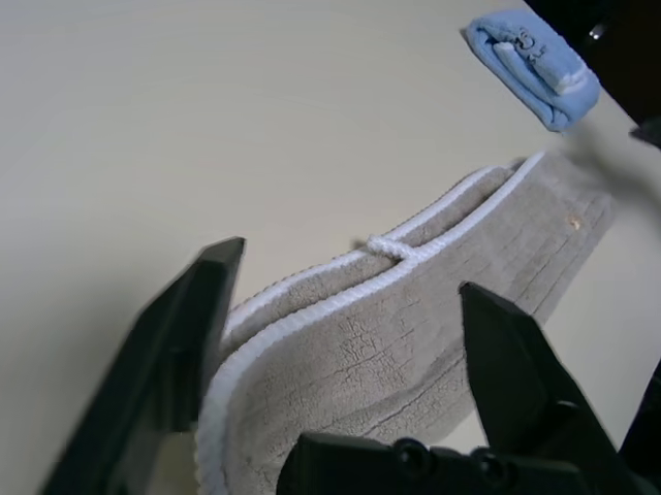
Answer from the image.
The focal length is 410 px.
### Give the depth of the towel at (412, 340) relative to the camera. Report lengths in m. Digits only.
0.256

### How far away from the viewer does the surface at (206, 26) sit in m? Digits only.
0.343

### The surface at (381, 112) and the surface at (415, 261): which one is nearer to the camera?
surface at (415, 261)

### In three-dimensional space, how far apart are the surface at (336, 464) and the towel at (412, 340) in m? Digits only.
0.202

